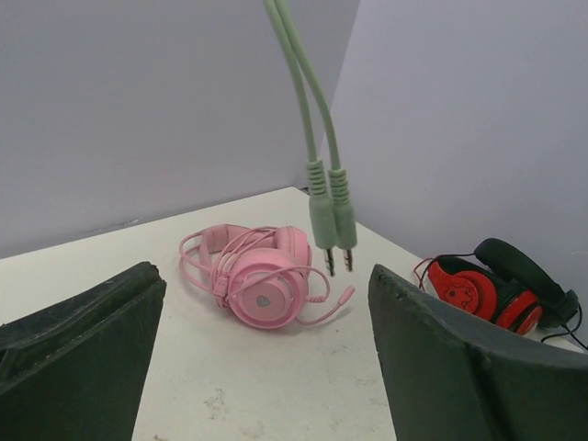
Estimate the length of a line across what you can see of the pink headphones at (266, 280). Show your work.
Physical span ≈ 14.4 cm
Opposite edges: (266, 227), (266, 328)
Apparent span = 328 - 227 = 101 px
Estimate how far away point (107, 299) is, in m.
0.103
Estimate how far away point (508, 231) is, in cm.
71.7
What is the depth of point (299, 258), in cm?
51.8
